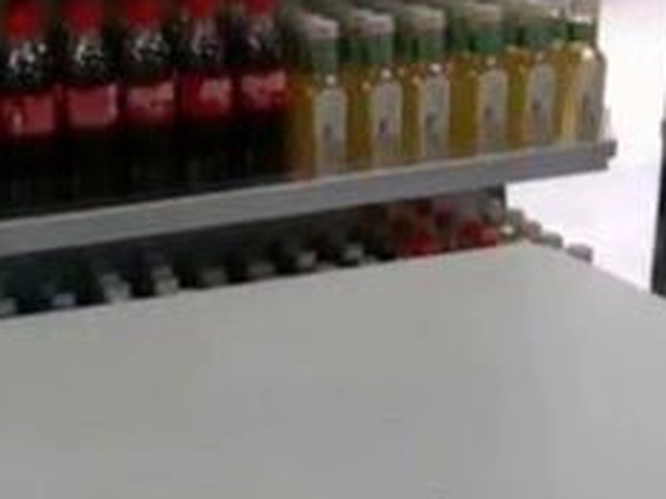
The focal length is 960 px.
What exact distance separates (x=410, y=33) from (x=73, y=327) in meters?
0.76

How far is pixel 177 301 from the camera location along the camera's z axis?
2.077ft

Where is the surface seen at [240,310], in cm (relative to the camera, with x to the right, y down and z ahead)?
(-6.0, 3.9, 61.1)

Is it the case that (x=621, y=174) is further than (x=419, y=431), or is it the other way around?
(x=621, y=174)

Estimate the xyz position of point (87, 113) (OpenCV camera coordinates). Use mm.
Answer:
(-290, -158, 1117)

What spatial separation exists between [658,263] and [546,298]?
0.78m

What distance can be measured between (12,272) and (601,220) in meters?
1.21

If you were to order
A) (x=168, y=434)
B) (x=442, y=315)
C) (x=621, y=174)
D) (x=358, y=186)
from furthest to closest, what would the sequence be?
(x=621, y=174)
(x=358, y=186)
(x=442, y=315)
(x=168, y=434)

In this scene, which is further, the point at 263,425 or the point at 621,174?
the point at 621,174

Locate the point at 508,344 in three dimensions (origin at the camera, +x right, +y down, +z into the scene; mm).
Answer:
(98, 55, 557)

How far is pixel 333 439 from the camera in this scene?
1.481 ft

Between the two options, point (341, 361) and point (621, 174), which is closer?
point (341, 361)

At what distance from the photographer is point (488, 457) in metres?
0.44

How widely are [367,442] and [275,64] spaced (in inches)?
31.48

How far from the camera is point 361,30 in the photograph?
1231 millimetres

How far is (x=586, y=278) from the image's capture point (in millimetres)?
653

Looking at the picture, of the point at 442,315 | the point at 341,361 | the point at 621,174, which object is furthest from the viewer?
the point at 621,174

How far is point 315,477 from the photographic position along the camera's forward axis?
0.42 metres

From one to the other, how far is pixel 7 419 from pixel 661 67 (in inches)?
69.39

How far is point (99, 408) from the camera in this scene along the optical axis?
48.6cm

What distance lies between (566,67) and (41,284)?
77.1cm

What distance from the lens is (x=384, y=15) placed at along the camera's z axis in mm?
1262

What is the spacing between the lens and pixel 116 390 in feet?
1.66
